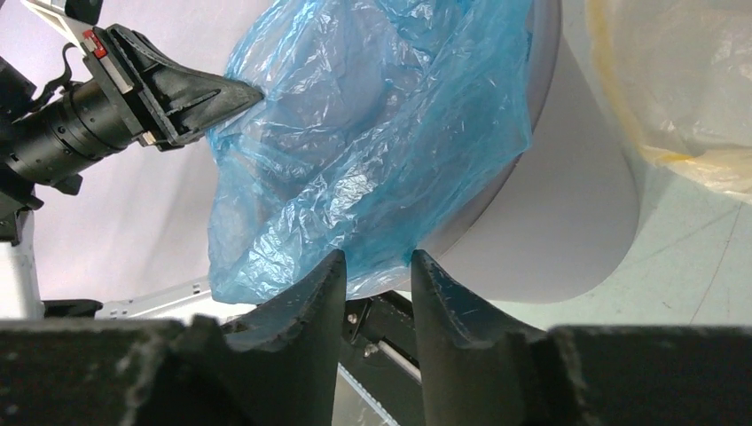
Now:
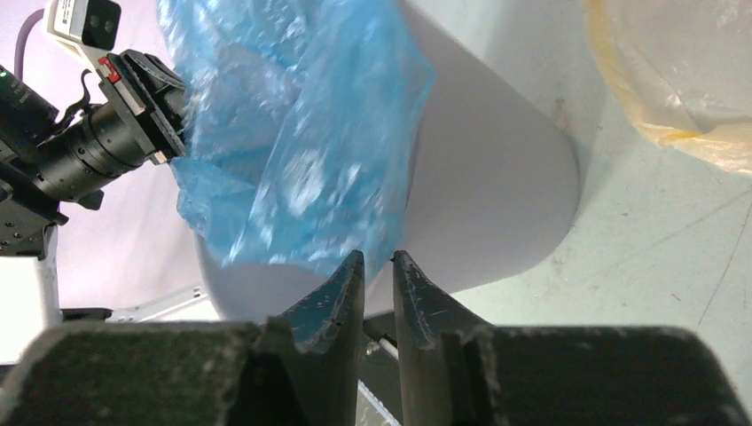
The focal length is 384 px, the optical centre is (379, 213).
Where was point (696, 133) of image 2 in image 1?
[688, 156]
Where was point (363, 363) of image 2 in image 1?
[360, 364]
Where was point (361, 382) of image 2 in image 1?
[357, 384]
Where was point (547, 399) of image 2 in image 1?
on the gripper
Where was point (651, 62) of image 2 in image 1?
[649, 90]
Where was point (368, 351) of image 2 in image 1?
[366, 353]
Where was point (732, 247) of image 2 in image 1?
[718, 260]
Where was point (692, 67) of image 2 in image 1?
[686, 96]
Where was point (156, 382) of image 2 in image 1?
on the gripper
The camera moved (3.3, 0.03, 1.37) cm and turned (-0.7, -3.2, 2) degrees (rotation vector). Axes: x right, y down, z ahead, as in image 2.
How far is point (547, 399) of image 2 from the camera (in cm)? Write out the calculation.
Match in image 1: it moves with the camera, so can't triangulate
Depth ≈ 3.0 cm
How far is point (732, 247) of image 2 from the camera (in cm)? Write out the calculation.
Match in image 1: (718, 260)
Lens distortion: small
Without the rotation = (718, 260) rotated by (0.7, 3.2, -2) degrees = (759, 245)
Parallax in x = 759 - 732 = 27 px
Pixels from centre = 759 - 379 = 380 px
Depth = (focal length × move right - pixels from centre × move ahead) / parallax = (384 × 3.3 - 380 × 1.37) / 27 = (1267.2 - 520.6) / 27 = 746.6 / 27 = 27.7 cm
